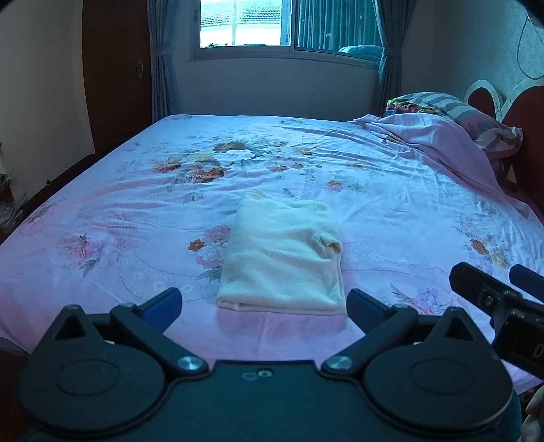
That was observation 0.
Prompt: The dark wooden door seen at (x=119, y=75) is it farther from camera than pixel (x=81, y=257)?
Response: Yes.

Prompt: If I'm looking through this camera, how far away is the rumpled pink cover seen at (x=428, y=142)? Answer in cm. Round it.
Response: Estimated at 84 cm.

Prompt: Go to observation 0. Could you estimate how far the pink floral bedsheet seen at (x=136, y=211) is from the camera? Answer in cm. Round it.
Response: About 55 cm.

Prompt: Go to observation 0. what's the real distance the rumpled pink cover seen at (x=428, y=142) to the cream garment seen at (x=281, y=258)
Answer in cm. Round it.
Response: Estimated: 89 cm.

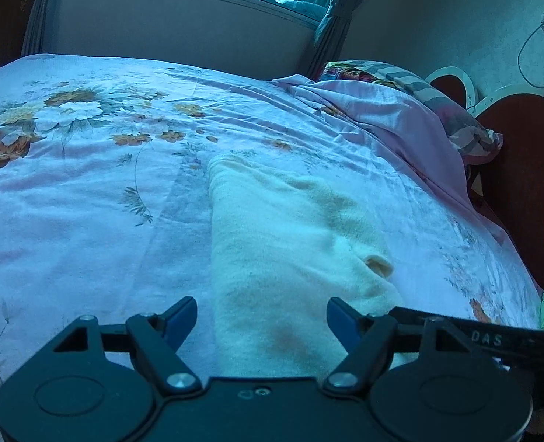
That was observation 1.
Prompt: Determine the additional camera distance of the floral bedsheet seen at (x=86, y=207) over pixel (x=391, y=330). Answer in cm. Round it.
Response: I'd say 14 cm.

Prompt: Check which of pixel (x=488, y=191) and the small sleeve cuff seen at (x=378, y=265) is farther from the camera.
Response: Pixel (x=488, y=191) is the more distant one.

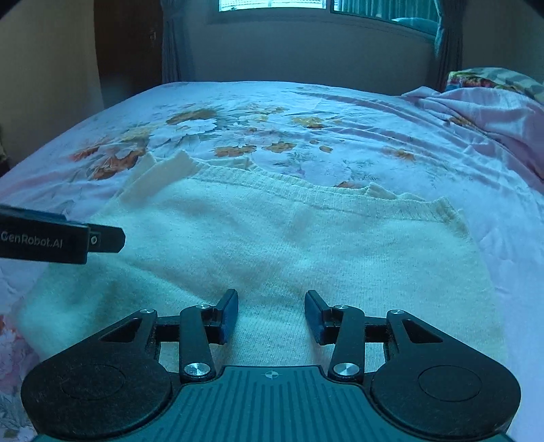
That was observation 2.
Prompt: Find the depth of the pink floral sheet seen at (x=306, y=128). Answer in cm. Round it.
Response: Somewhere near 44 cm.

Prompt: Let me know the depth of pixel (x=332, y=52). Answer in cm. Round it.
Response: The camera is 132 cm from pixel (x=332, y=52).

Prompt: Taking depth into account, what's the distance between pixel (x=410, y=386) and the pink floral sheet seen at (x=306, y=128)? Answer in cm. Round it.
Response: 46 cm or so.

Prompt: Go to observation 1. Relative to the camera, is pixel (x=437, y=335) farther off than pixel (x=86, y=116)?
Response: No.

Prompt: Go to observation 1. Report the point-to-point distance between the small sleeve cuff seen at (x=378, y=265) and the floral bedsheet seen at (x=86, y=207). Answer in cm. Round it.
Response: They're about 30 cm apart.

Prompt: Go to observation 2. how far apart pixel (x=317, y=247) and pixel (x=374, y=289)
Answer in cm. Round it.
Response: Around 6 cm.

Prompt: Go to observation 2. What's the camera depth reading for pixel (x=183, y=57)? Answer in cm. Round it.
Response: The depth is 143 cm.

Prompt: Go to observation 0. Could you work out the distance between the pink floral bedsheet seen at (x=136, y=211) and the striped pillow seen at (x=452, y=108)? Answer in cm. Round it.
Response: ~135 cm

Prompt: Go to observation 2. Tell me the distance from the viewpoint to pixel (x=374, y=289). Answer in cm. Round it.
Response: Somewhere near 17 cm.

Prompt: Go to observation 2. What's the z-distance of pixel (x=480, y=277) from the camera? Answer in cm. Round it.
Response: It's 16 cm away.

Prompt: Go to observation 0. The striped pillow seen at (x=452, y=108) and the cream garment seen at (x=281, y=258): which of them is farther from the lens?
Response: The striped pillow is more distant.

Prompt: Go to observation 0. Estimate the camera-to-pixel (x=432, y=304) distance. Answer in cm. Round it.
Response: Pixel (x=432, y=304) sits about 35 cm away.

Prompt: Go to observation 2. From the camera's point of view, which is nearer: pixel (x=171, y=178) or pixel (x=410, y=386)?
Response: Pixel (x=410, y=386) is nearer the lens.

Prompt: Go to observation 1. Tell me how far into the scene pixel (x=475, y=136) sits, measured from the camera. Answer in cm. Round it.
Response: It's roughly 76 cm from the lens.

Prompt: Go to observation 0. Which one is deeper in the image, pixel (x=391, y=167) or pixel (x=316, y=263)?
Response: I think pixel (x=391, y=167).

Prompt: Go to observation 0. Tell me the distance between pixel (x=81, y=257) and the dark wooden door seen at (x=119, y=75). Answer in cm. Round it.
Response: About 231 cm, straight-line.

